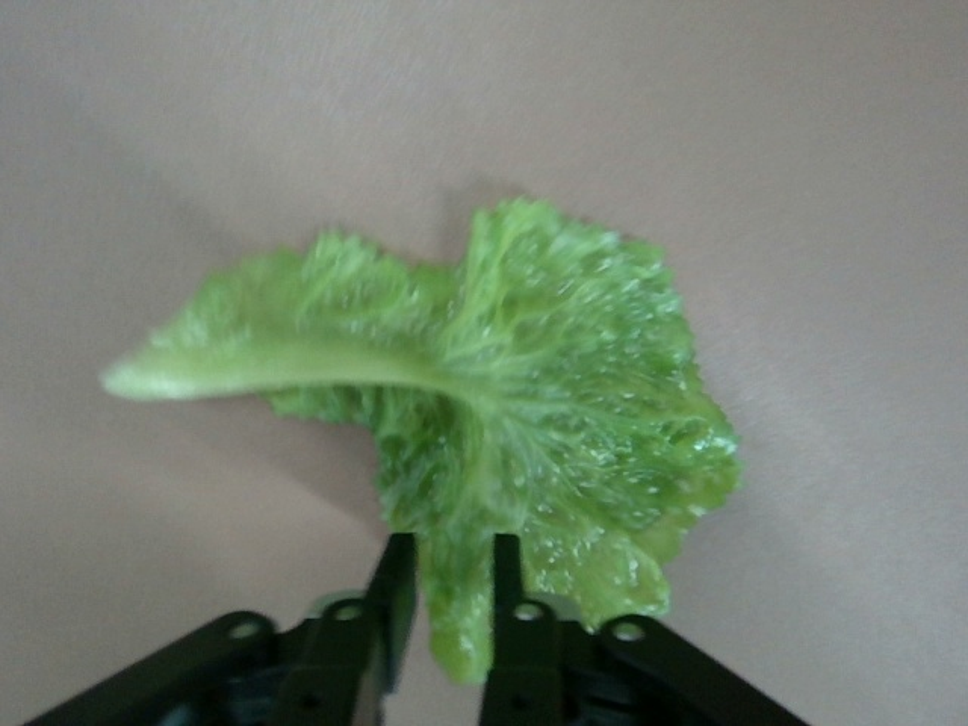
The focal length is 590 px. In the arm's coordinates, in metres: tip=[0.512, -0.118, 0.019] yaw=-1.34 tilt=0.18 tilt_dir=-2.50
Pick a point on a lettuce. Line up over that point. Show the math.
Lettuce: at (522, 381)
Going straight down, the gripper lands at: (451, 581)
Offset right in the image: about 0.022 m
Offset up in the image: about 0.056 m
Image right, in the arm's axes = (cos(yaw), sin(yaw)) = (cos(-1.34), sin(-1.34)) = (0.229, -0.973)
Image up, in the arm's axes = (-sin(yaw), cos(yaw)) = (0.973, 0.229)
Move = offset right * image right + offset up * image up = 0.022 * (0.229, -0.973) + 0.056 * (0.973, 0.229) = (0.060, -0.009) m
Goal = tip + move = (0.512, -0.118) + (0.060, -0.009) = (0.572, -0.127) m
Length of the move = sqrt(0.060^2 + (-0.009)^2) = 0.061 m
Lined up before the move (within 0.02 m)? 0.061 >= 0.02, so no
